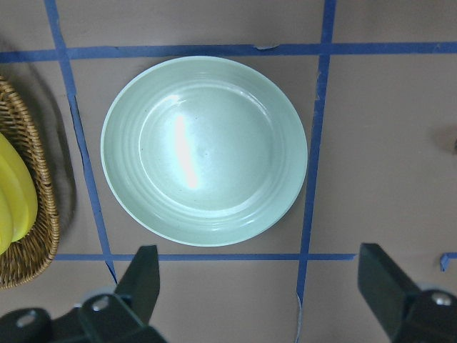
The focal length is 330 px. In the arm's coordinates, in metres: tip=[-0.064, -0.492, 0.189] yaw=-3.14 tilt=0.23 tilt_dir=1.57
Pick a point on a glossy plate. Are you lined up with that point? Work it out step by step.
Glossy plate: at (205, 153)
Spot straight below the gripper: (249, 132)
Error right in the image ≈ -0.044 m
Error up in the image ≈ -0.022 m
Image right, in the arm's axes = (cos(yaw), sin(yaw)) = (cos(-3.14), sin(-3.14)) = (-1.000, -0.002)
Image up, in the arm's axes = (-sin(yaw), cos(yaw)) = (0.002, -1.000)
Move = error right × image right + error up × image up = -0.044 × (-1.000, -0.002) + (-0.022) × (0.002, -1.000) = (0.044, 0.022) m
Goal = tip + move = (-0.064, -0.492) + (0.044, 0.022) = (-0.020, -0.470) m
Length of the move = √(0.044² + 0.022²) = 0.049 m
Lined up (within 0.02 m)? 0.049 ≥ 0.02, so no
